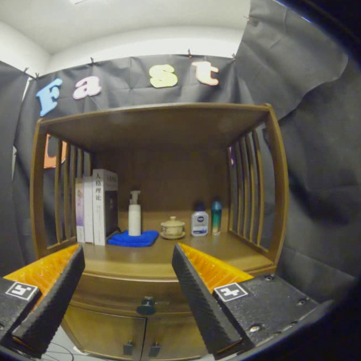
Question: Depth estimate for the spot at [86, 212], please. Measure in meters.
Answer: About 0.486 metres

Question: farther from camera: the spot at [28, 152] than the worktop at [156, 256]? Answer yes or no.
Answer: Yes

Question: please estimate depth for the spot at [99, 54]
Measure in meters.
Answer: About 1.049 metres

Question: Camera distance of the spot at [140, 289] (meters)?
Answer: About 0.297 metres

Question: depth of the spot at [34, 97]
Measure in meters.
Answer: About 0.838 metres

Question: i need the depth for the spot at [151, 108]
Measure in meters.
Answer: About 0.345 metres

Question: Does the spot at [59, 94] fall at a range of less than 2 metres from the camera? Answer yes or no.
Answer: Yes

